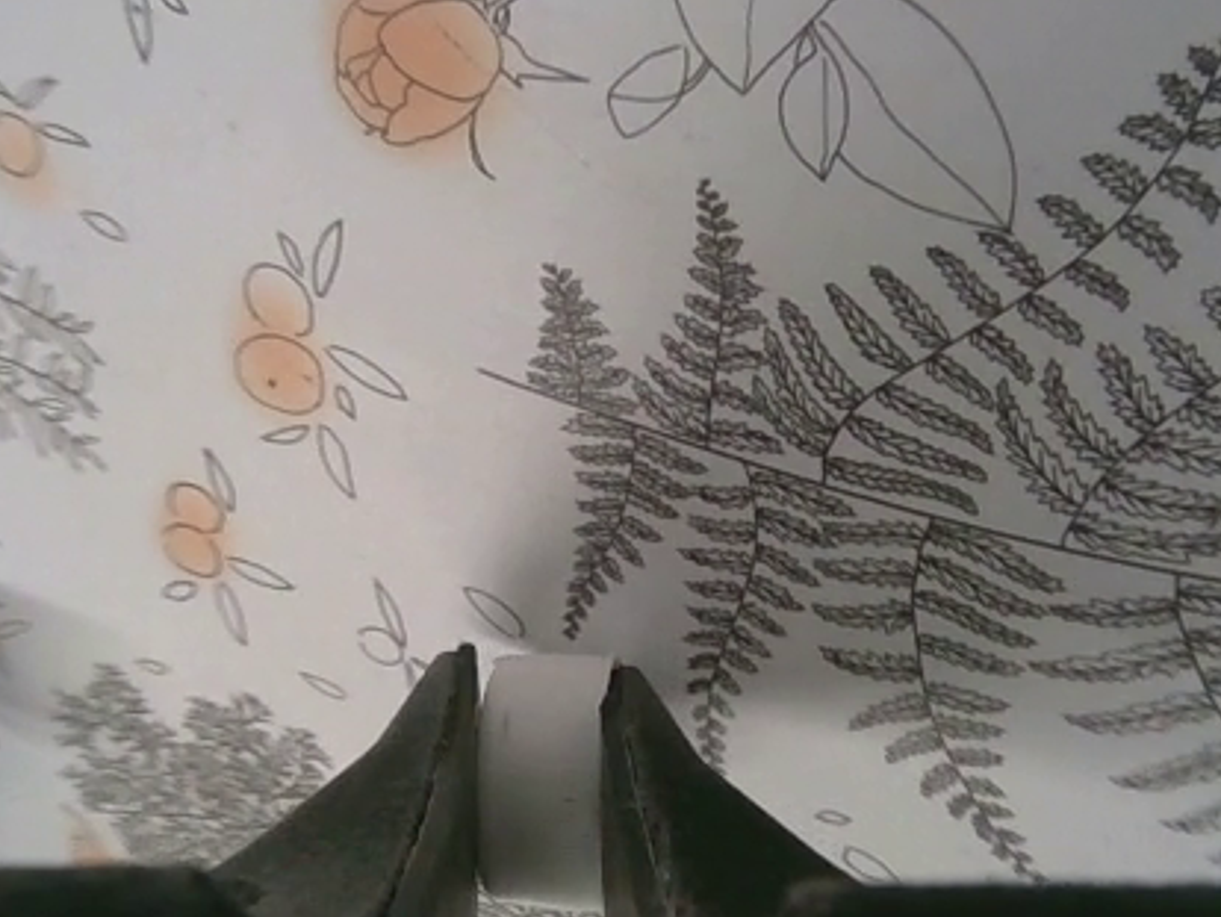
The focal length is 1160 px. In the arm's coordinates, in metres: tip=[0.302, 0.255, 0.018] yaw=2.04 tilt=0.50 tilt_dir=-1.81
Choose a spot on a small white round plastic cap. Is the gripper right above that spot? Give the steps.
Small white round plastic cap: at (547, 821)
Going straight down, the gripper lands at: (563, 660)
Gap right in the image ≈ 0.008 m
Gap up in the image ≈ -0.003 m
Image right, in the arm's axes = (cos(yaw), sin(yaw)) = (cos(2.04), sin(2.04)) = (-0.452, 0.892)
Image up, in the arm's axes = (-sin(yaw), cos(yaw)) = (-0.892, -0.452)
Move = gap right · image right + gap up · image up = 0.008 · (-0.452, 0.892) + (-0.003) · (-0.892, -0.452) = (-0.001, 0.008) m
New position = tip + move = (0.302, 0.255) + (-0.001, 0.008) = (0.301, 0.263) m
Distance to move = √((-0.001)² + 0.008²) = 0.008 m
Lined up (within 0.02 m)? 0.008 < 0.02, so yes
